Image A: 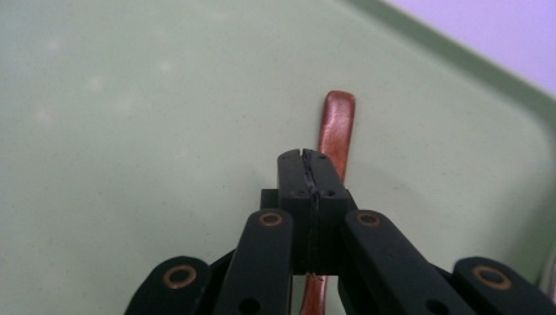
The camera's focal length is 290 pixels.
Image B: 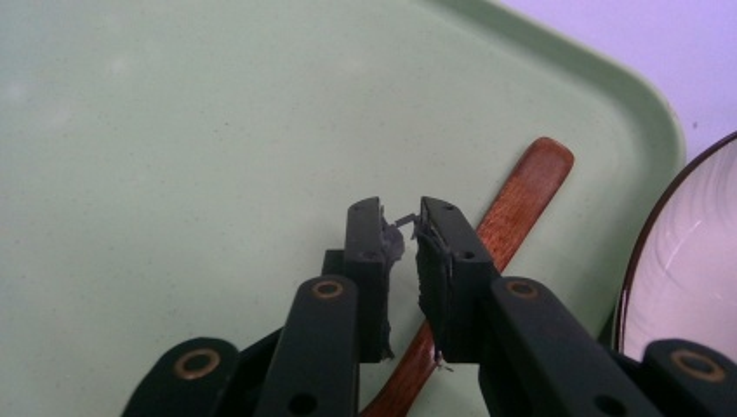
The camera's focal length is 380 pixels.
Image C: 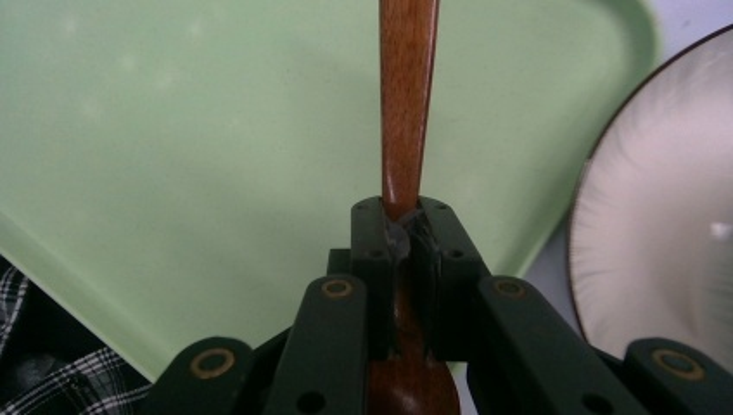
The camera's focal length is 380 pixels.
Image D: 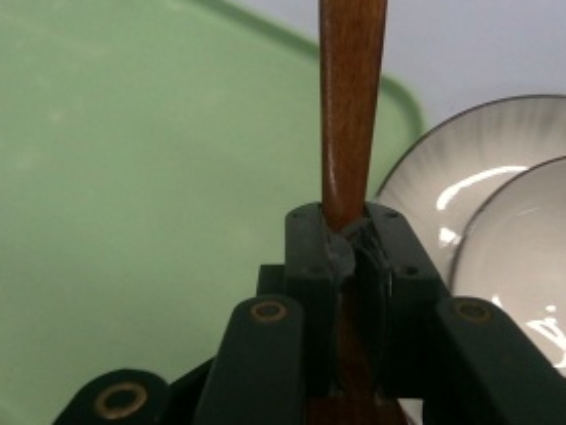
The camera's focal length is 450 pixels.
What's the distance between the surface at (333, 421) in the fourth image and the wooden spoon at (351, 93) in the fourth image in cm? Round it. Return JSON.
{"estimate_cm": 7}
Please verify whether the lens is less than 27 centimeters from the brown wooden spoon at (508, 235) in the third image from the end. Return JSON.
{"estimate": true}
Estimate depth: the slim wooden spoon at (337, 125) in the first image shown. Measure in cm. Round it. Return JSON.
{"estimate_cm": 15}
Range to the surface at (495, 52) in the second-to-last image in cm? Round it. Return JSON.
{"estimate_cm": 17}
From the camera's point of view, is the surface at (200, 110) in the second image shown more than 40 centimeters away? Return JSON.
{"estimate": false}
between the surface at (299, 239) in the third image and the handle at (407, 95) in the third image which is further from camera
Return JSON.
{"estimate": "surface at (299, 239) in the third image"}
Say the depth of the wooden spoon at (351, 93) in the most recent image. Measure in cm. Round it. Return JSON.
{"estimate_cm": 8}
